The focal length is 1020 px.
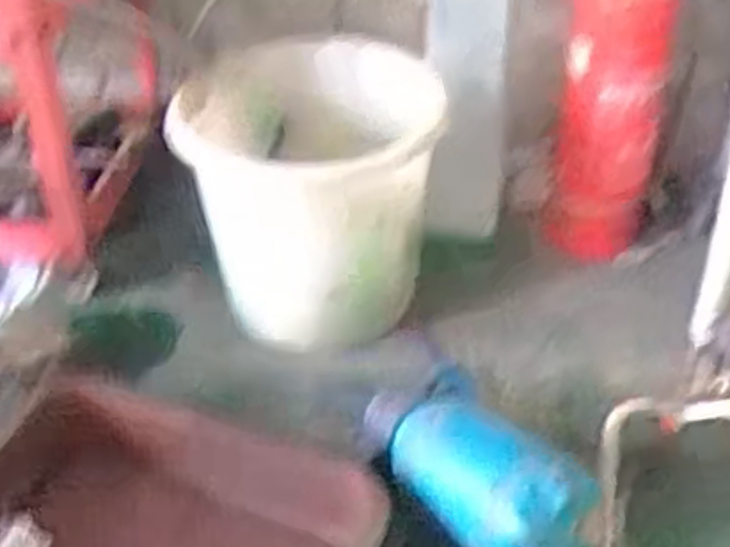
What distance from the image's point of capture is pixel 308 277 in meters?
1.258

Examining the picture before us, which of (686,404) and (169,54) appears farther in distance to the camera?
(169,54)

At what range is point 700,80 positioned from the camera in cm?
138.8

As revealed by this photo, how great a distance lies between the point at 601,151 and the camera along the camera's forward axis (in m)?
1.414

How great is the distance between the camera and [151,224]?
1303 millimetres

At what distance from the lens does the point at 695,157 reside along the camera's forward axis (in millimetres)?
1451

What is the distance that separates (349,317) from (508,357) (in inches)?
8.30

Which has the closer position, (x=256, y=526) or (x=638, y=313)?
(x=256, y=526)

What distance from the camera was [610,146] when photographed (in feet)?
4.562

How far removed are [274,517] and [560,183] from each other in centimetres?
67.5

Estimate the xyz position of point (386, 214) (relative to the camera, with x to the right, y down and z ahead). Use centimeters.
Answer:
(2.4, -6.8, 117.0)

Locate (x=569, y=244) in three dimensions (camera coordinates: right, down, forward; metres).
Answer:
(0.313, -0.045, 1.586)

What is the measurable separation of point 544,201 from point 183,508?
730 mm

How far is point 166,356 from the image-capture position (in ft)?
4.439

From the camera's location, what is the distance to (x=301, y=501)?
1148 millimetres

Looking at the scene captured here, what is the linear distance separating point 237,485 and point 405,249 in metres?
0.339

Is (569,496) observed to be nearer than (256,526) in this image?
Yes

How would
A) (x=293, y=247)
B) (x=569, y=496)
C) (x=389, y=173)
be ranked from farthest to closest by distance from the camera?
(x=293, y=247)
(x=389, y=173)
(x=569, y=496)

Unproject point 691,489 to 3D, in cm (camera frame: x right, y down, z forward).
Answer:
(35.7, 23.6, 113.6)

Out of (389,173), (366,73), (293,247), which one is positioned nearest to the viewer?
(389,173)

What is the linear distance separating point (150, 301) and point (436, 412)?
0.436 meters

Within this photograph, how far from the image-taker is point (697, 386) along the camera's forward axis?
3.662 ft

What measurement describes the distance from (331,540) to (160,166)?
0.486 meters
